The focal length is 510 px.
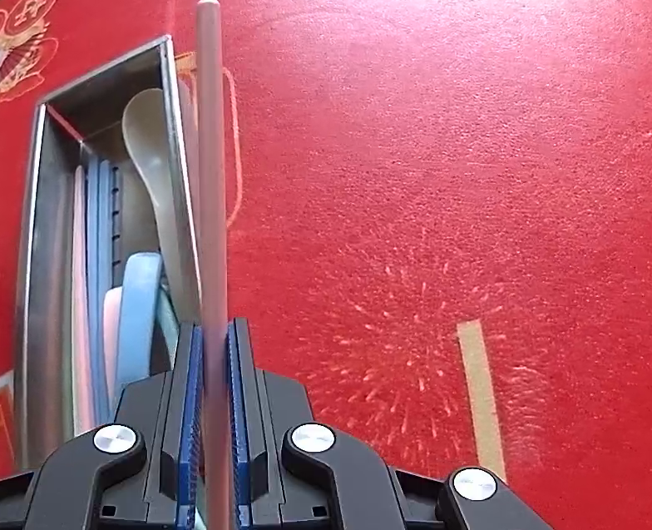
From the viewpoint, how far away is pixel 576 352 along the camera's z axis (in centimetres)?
18.8

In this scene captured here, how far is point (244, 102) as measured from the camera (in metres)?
0.28

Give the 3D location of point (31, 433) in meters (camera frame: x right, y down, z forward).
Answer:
(-0.121, 0.076, 0.186)

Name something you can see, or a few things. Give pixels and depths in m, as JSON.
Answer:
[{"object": "pink chopstick", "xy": [213, 181], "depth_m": 0.120}, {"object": "steel tray", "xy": [38, 248], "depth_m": 0.228}]

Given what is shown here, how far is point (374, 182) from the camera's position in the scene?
239 mm

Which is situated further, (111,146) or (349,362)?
(111,146)

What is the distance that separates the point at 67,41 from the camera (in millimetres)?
359

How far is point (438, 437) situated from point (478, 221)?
9.2 cm

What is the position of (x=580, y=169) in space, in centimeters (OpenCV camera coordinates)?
(12.1, -4.0, 21.6)

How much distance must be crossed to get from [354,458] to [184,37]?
0.32 meters

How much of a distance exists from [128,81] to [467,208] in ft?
0.66

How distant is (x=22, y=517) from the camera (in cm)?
6.3

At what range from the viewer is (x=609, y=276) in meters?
0.20

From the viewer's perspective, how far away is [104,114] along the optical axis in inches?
11.27

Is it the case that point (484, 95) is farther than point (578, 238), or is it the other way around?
point (484, 95)

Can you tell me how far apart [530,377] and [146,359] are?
0.506 feet

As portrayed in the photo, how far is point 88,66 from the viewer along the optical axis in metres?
0.33

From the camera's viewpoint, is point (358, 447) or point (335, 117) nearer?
point (358, 447)
